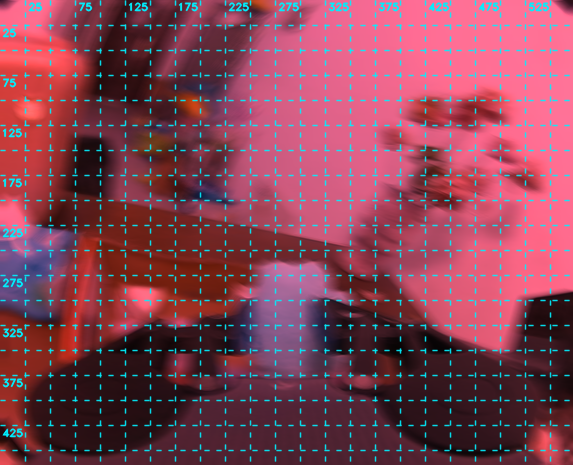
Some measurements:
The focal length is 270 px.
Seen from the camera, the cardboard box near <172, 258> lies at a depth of twenty-nine centimetres.
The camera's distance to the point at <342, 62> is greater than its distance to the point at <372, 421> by one hundred eight centimetres.
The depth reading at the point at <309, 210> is one hundred eighteen centimetres.
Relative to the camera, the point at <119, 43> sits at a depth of two hundred sixty centimetres.
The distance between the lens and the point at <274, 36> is one hundred eighty centimetres.
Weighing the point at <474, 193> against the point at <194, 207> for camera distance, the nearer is the point at <474, 193>.
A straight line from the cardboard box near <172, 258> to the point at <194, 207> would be one hundred twenty-seven centimetres long.
